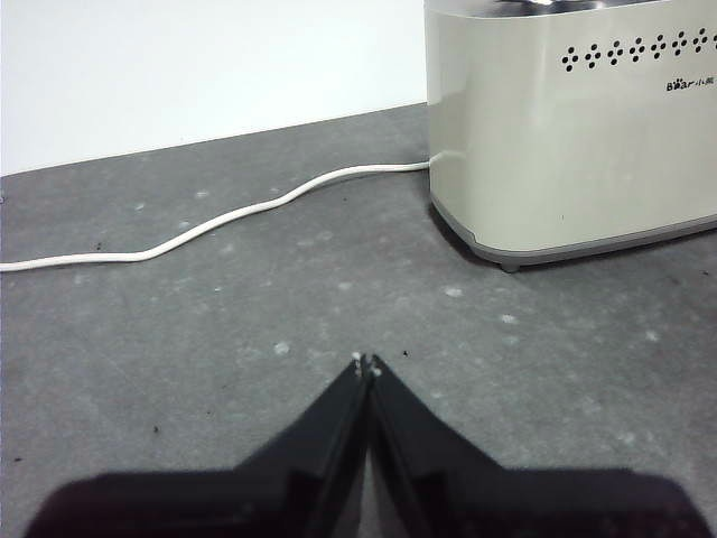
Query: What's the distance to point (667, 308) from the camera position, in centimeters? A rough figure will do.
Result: ~32 cm.
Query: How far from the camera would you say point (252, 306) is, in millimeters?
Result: ~371 mm.
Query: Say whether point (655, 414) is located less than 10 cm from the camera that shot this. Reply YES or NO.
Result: NO.
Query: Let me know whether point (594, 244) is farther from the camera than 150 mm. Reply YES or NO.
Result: YES.
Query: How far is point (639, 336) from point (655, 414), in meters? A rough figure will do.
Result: ~0.06 m.
